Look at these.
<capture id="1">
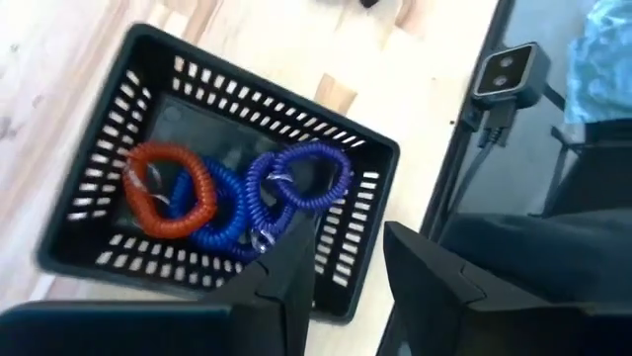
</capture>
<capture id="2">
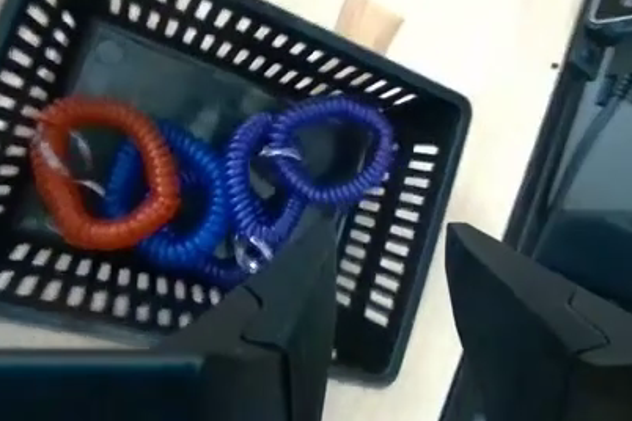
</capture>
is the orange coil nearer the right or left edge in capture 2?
left
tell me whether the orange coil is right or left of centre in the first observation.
left
